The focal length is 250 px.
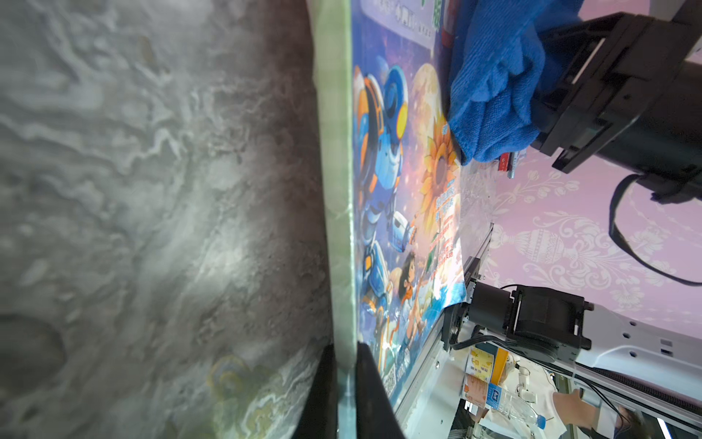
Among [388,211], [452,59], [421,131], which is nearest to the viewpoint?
[388,211]

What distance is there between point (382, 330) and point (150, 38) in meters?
0.14

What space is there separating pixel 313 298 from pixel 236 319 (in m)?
0.03

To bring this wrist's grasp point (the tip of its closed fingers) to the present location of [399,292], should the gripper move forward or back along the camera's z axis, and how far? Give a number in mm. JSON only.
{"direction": "forward", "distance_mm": 50}

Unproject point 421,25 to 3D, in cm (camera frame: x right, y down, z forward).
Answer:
(3.4, -8.2, 11.3)

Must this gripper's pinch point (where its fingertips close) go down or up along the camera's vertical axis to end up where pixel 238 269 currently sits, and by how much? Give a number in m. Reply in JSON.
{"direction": "up", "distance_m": 0.035}

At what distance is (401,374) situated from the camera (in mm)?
191

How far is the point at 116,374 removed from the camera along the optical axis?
0.176 ft

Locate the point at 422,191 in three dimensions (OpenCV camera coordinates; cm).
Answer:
(4.7, -1.4, 15.5)

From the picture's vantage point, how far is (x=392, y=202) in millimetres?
115

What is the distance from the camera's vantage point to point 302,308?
0.10m

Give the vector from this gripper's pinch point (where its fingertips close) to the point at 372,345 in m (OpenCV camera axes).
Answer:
(0.013, 0.014, 0.035)

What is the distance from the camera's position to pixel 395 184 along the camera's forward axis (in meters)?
0.11

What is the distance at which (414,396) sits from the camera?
27.4cm

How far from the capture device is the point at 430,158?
0.16 meters

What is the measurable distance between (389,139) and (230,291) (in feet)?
0.25

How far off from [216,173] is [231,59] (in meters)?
0.03

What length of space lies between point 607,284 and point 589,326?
37.3 cm

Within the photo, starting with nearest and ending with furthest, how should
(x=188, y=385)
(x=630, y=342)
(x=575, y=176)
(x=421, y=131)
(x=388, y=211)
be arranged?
(x=188, y=385) → (x=388, y=211) → (x=421, y=131) → (x=630, y=342) → (x=575, y=176)

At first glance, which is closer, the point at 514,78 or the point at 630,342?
the point at 514,78

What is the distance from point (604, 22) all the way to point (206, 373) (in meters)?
0.26

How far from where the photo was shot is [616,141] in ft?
0.50

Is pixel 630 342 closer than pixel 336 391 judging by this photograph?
No

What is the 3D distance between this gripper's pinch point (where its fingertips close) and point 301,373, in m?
0.03

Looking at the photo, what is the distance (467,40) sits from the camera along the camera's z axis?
138 mm

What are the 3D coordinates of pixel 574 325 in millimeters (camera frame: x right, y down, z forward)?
(292, 133, 316)
